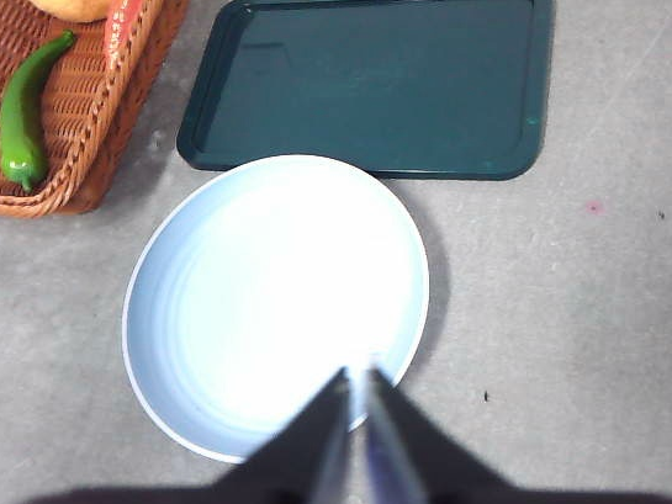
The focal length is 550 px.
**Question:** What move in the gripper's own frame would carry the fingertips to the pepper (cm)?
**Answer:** left by 26.1 centimeters, up by 3.3 centimeters and forward by 34.7 centimeters

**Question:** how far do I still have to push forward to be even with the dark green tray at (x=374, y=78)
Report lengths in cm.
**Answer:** 32.7 centimeters

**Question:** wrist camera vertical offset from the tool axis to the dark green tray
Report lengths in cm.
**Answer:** up by 5.8 centimeters

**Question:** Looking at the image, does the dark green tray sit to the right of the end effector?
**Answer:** yep

